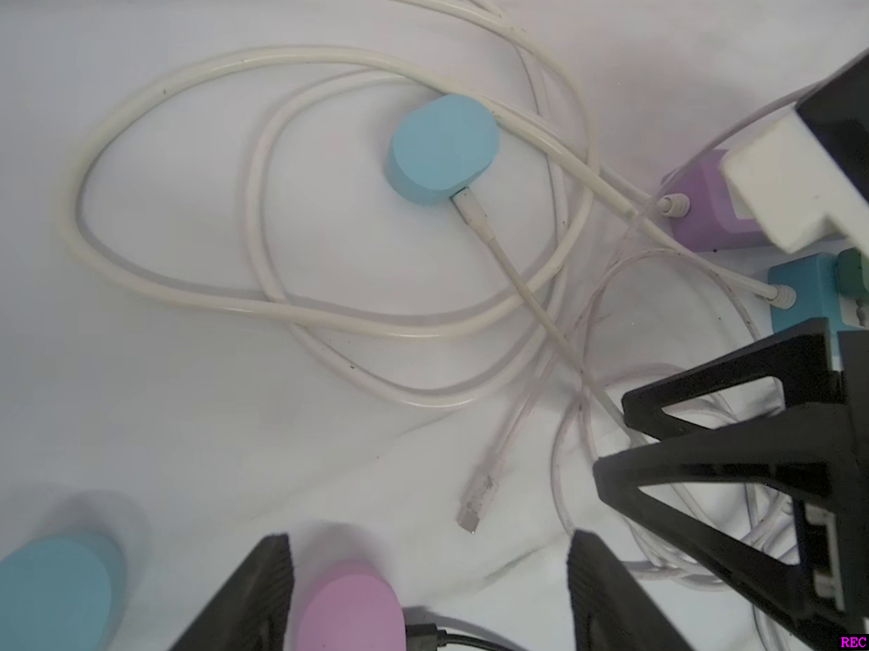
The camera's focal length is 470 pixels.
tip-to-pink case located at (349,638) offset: left by 1.2 inches / down by 3.6 inches / forward by 1.5 inches
